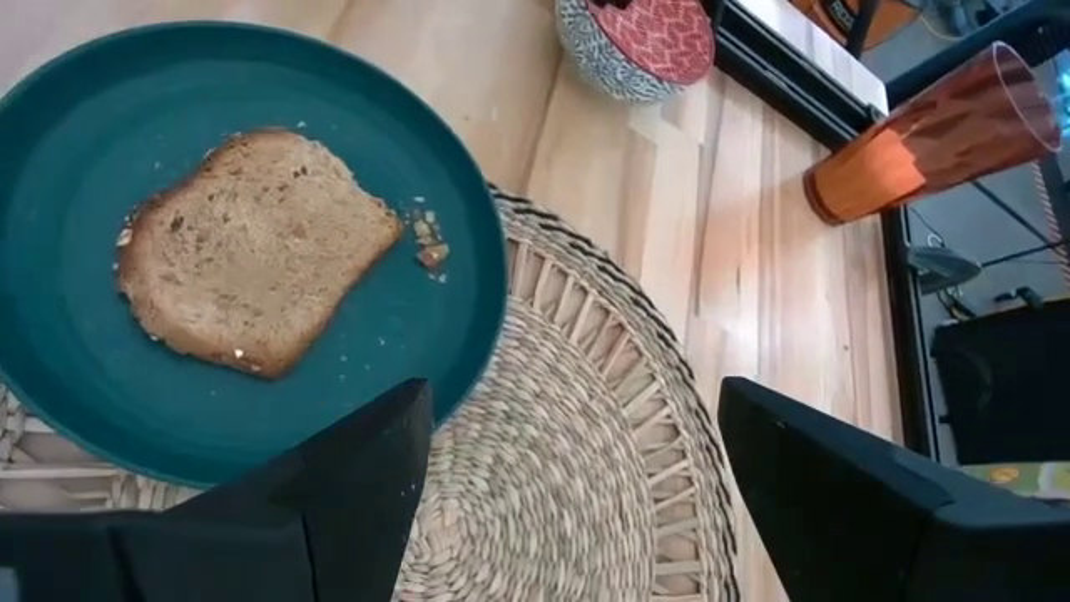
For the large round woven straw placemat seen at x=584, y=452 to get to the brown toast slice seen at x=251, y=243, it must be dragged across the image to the left.
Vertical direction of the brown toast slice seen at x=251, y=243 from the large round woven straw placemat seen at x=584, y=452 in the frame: up
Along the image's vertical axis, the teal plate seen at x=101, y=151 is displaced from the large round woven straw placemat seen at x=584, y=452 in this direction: up.
